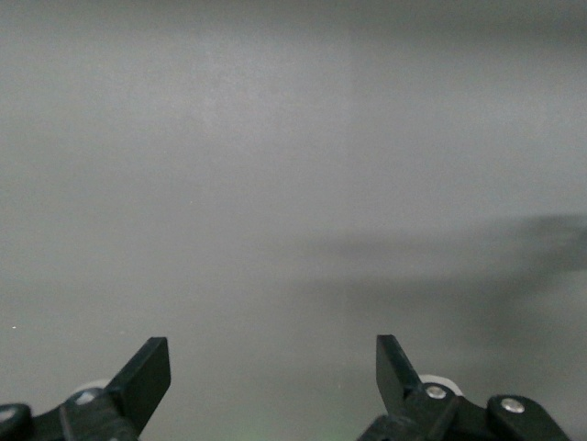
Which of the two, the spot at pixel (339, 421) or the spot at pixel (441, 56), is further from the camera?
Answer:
the spot at pixel (339, 421)
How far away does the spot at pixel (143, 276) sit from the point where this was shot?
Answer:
589 millimeters
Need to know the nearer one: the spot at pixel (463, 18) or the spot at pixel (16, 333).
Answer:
the spot at pixel (463, 18)
